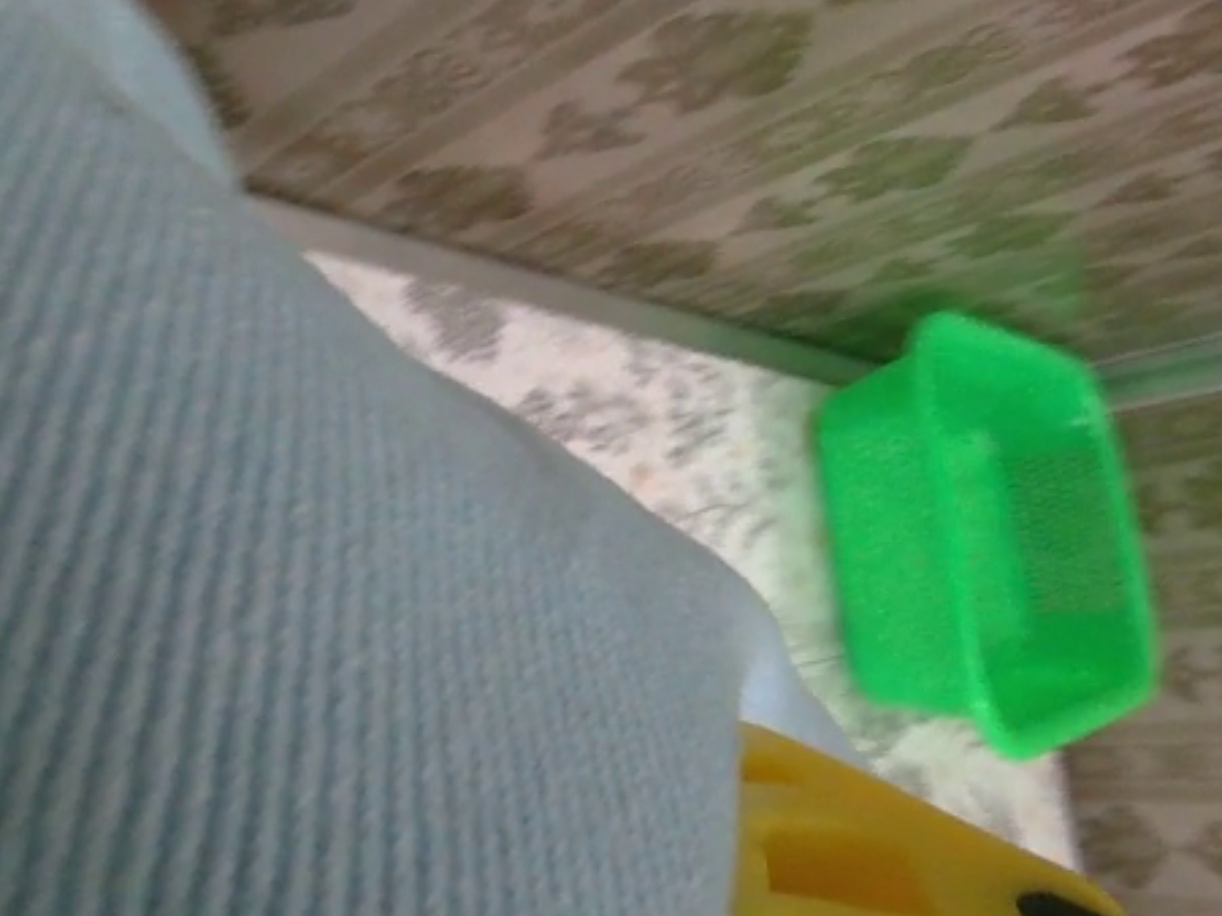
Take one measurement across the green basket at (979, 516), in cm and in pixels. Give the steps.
Real size ≈ 26.0 cm
Edge pixels: (946, 316), (1020, 757)
Size in the image = √((1020 - 946)² + (757 - 316)²) = 447 px
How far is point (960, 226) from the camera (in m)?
0.558
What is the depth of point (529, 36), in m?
0.343
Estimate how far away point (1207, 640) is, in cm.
87.9
